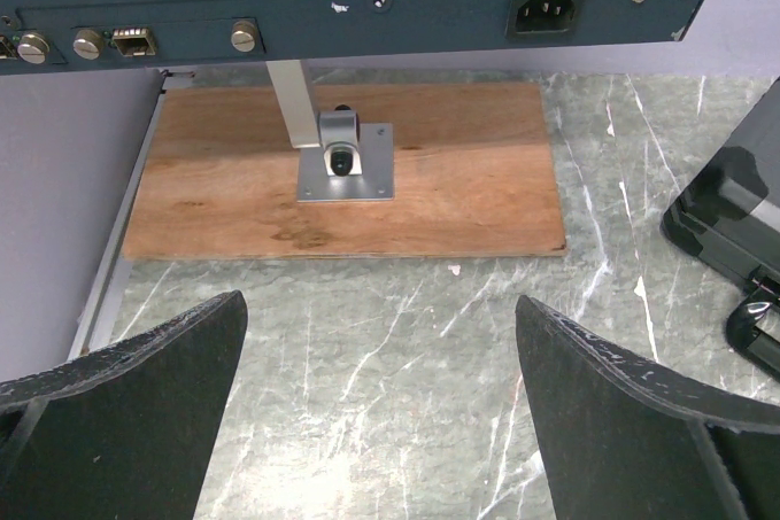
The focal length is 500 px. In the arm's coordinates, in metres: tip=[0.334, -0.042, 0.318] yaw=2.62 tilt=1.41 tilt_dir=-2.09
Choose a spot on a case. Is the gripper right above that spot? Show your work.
Case: at (777, 215)
Going straight down, the gripper lands at: (390, 452)
Offset right in the picture: about 0.309 m
Offset up in the picture: about 0.166 m
Picture right, in the arm's axes = (cos(yaw), sin(yaw)) = (cos(2.62), sin(2.62)) = (-0.867, 0.498)
Picture up, in the arm's axes = (-sin(yaw), cos(yaw)) = (-0.498, -0.867)
Move = offset right * picture right + offset up * picture up = 0.309 * (-0.867, 0.498) + 0.166 * (-0.498, -0.867) = (-0.351, 0.010) m
Target = tip + move = (0.334, -0.042) + (-0.351, 0.010) = (-0.017, -0.032) m
Length of the move = sqrt((-0.351)^2 + 0.010^2) = 0.351 m
Lined up (within 0.02 m)? 0.351 >= 0.02, so no
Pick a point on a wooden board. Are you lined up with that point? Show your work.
Wooden board: at (472, 207)
Going straight down, the gripper lands at: (390, 452)
Offset right in the picture: about 0.078 m
Offset up in the picture: about 0.231 m
Picture right, in the arm's axes = (cos(yaw), sin(yaw)) = (cos(2.62), sin(2.62)) = (-0.867, 0.498)
Picture up, in the arm's axes = (-sin(yaw), cos(yaw)) = (-0.498, -0.867)
Move = offset right * picture right + offset up * picture up = 0.078 * (-0.867, 0.498) + 0.231 * (-0.498, -0.867) = (-0.183, -0.161) m
Target = tip + move = (0.334, -0.042) + (-0.183, -0.161) = (0.151, -0.203) m
Length of the move = sqrt((-0.183)^2 + (-0.161)^2) = 0.244 m
Lined up (within 0.02 m)? 0.244 >= 0.02, so no
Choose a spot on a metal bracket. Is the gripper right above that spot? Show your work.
Metal bracket: at (344, 146)
Going straight down, the gripper lands at: (390, 452)
Offset right in the picture: about -0.049 m
Offset up in the picture: about 0.265 m
Picture right, in the arm's axes = (cos(yaw), sin(yaw)) = (cos(2.62), sin(2.62)) = (-0.867, 0.498)
Picture up, in the arm's axes = (-sin(yaw), cos(yaw)) = (-0.498, -0.867)
Move = offset right * picture right + offset up * picture up = -0.049 * (-0.867, 0.498) + 0.265 * (-0.498, -0.867) = (-0.089, -0.254) m
Target = tip + move = (0.334, -0.042) + (-0.089, -0.254) = (0.245, -0.296) m
Length of the move = sqrt((-0.089)^2 + (-0.254)^2) = 0.269 m
Lined up (within 0.02 m)? 0.269 >= 0.02, so no
